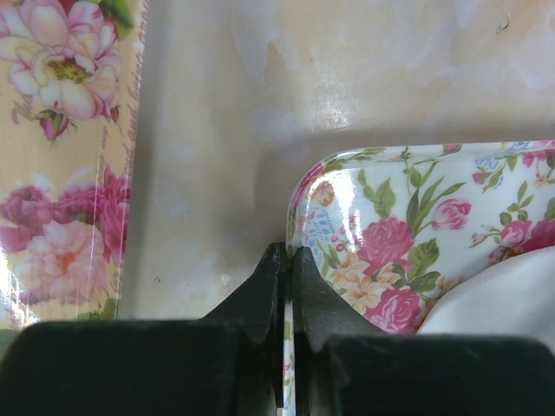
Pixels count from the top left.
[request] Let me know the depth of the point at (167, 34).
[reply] 11.6 centimetres
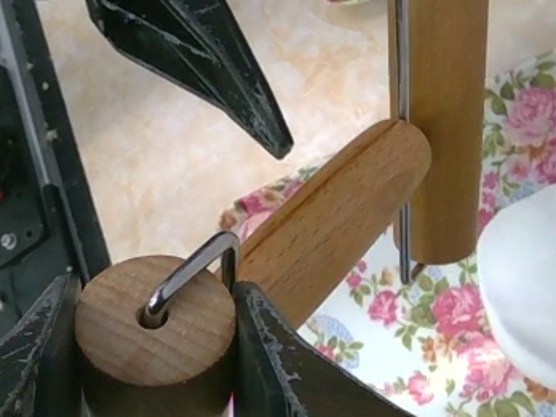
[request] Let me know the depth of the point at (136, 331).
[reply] 12.0 centimetres
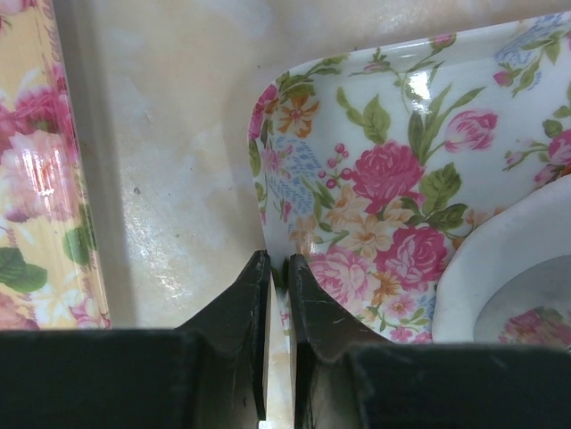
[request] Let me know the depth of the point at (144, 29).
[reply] 11.7 centimetres
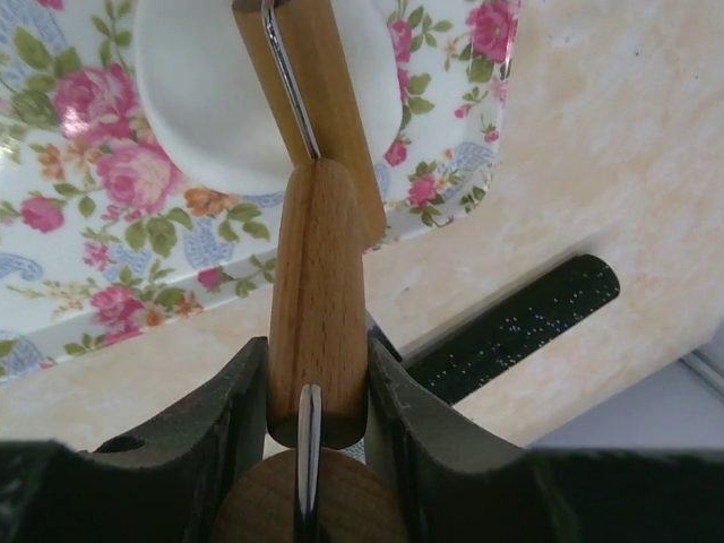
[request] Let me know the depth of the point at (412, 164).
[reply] 24.9 centimetres
